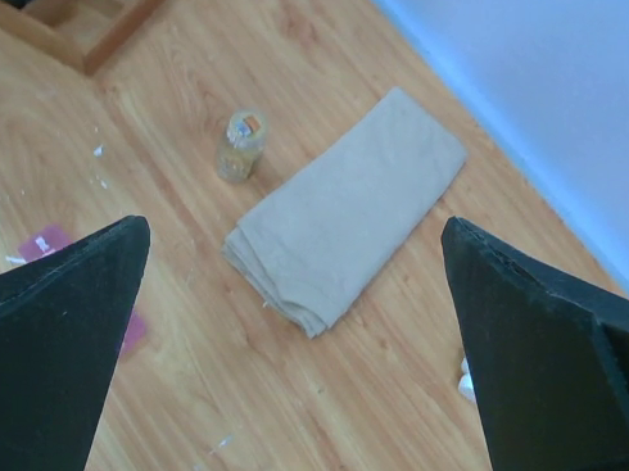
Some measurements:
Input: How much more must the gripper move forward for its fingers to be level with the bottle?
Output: 0.270 metres
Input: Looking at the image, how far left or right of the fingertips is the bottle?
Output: 0.072 metres left
